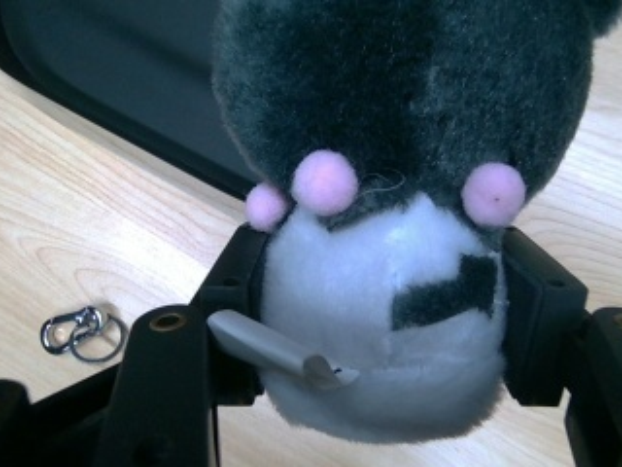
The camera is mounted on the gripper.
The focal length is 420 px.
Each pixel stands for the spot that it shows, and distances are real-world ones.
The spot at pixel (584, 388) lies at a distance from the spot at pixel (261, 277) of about 6.2 centimetres.
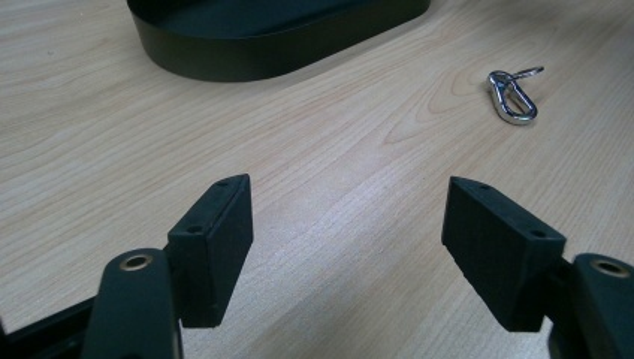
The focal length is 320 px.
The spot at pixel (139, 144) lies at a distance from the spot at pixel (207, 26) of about 14.3 centimetres.
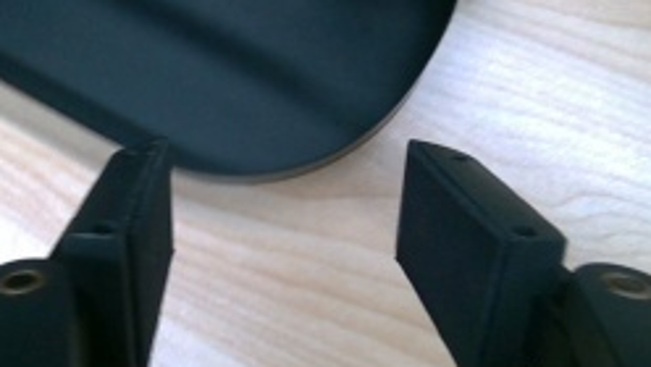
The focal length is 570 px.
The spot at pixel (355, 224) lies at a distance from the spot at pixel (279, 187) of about 3.0 centimetres.
